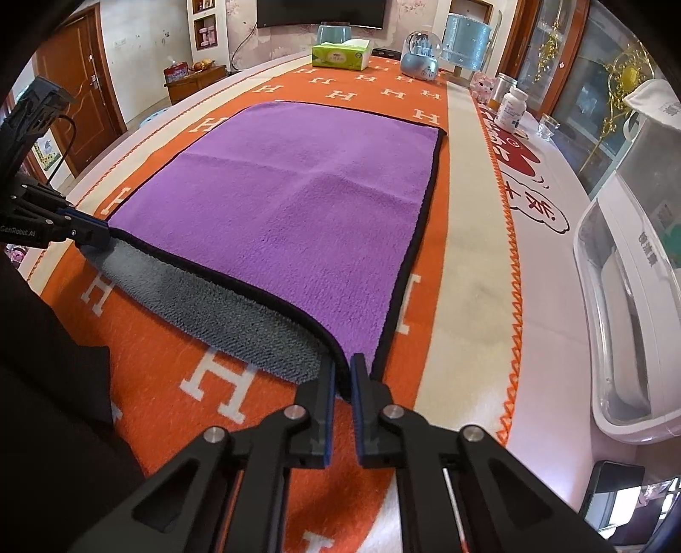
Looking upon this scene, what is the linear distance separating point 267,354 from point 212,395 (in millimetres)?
42

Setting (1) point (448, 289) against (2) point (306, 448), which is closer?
(2) point (306, 448)

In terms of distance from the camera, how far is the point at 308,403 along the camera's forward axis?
8.6 cm

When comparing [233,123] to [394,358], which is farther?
[233,123]

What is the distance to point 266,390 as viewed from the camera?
132 millimetres

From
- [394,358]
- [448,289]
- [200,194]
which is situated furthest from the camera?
[200,194]

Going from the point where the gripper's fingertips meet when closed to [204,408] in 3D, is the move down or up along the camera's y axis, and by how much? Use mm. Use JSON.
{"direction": "down", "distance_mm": 29}

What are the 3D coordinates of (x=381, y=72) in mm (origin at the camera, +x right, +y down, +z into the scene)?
(102, -566, 485)

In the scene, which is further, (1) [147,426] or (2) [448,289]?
(2) [448,289]

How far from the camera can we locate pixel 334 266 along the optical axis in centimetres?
17.1

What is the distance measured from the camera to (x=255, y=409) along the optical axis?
12.6 centimetres

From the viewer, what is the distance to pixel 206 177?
213 mm

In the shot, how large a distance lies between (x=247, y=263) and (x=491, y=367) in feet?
0.586

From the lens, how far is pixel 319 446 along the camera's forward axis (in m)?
0.066

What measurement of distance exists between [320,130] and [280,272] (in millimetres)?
205

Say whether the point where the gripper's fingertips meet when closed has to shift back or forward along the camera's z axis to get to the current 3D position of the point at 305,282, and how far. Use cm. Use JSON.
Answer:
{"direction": "forward", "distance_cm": 3.4}

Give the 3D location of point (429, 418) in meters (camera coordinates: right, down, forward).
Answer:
(0.050, 0.072, 0.130)

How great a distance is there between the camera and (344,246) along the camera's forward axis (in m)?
0.180

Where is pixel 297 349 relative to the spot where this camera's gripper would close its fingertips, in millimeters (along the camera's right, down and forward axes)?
(-26, -5, 10)

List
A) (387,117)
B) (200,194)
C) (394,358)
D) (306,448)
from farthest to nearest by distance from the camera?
(387,117) > (200,194) > (394,358) > (306,448)

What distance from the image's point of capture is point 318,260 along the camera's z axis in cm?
17.3

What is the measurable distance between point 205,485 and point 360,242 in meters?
0.169

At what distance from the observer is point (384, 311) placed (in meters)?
0.157

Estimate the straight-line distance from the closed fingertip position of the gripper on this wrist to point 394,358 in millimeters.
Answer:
35

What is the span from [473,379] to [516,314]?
69 millimetres

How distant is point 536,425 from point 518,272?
12.8 centimetres

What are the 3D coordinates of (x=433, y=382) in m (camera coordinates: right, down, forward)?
(0.055, 0.053, 0.141)
